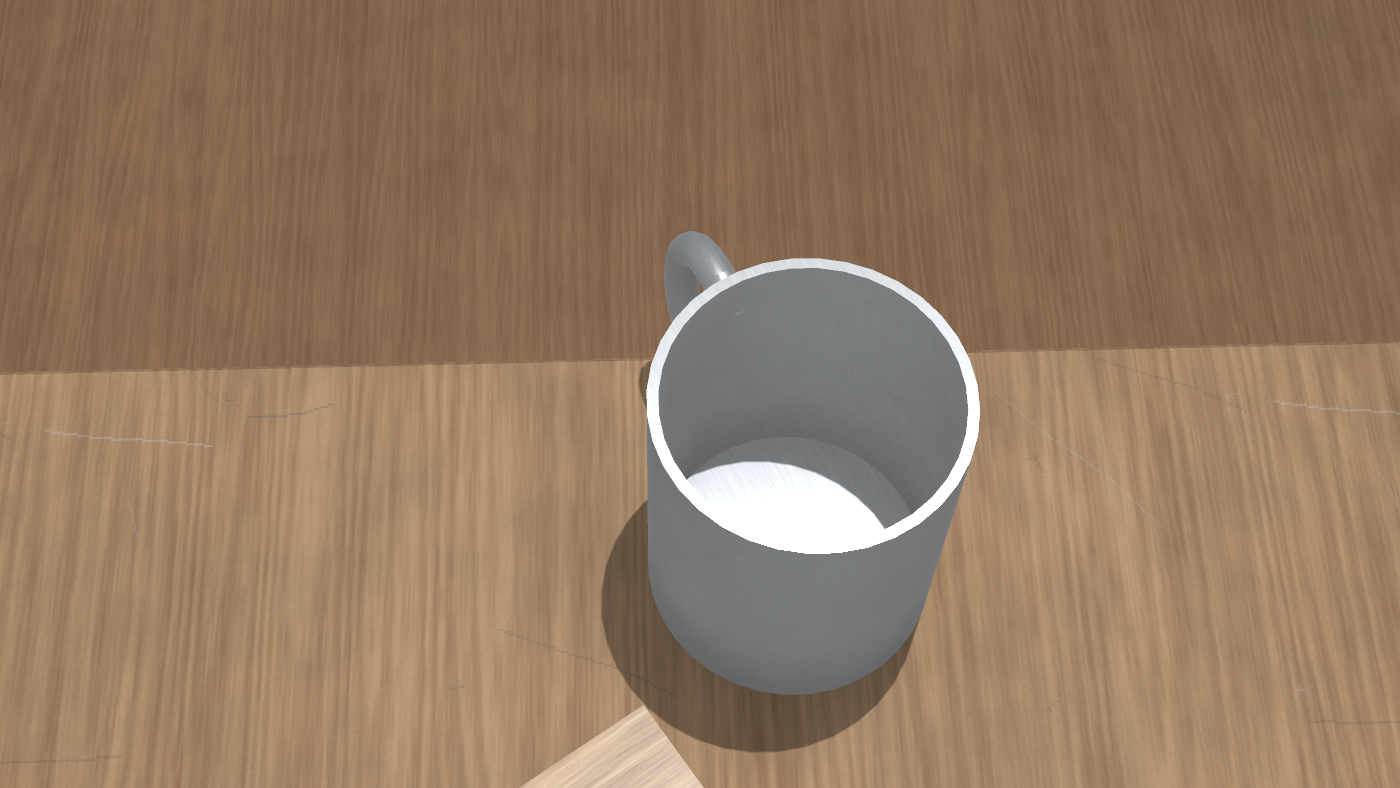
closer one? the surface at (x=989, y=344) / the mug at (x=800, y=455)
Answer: The mug at (x=800, y=455)
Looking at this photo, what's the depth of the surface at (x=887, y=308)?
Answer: 52.3 centimeters
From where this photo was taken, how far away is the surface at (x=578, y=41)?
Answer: 167.3 centimeters
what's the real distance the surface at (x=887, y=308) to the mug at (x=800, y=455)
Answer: 9.0 centimeters
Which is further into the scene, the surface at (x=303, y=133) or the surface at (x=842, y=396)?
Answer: The surface at (x=303, y=133)
